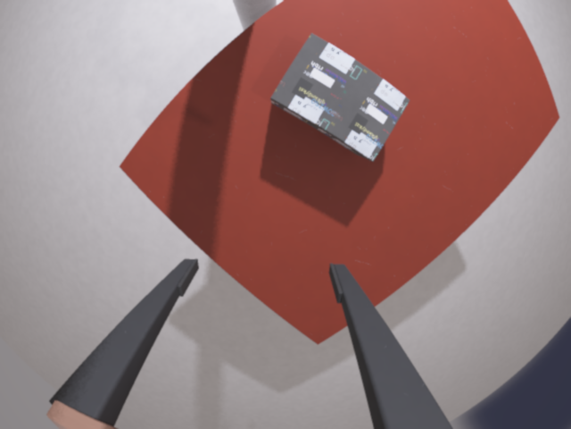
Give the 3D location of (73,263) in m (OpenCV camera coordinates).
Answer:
(-1.440, 0.330, 1.339)

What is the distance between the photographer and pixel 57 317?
1521 mm

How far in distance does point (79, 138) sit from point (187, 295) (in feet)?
3.650

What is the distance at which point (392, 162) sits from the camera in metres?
0.422

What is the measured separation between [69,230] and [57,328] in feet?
3.991

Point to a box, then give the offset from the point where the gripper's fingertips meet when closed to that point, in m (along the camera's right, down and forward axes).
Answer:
(340, 97), offset (0.082, -0.177, 0.178)

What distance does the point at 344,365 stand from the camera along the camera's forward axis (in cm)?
169.7

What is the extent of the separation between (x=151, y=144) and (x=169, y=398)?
2.503m

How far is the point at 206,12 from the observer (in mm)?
922

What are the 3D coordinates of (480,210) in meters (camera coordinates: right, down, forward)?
(0.428, -0.009, 0.461)

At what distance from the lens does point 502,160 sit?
16.66 inches

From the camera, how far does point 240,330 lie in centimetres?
152.8

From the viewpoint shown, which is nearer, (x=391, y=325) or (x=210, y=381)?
(x=391, y=325)

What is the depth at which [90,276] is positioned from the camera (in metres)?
1.375

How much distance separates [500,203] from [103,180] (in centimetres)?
240.7

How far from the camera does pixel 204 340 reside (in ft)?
5.119

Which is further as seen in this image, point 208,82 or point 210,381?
point 210,381
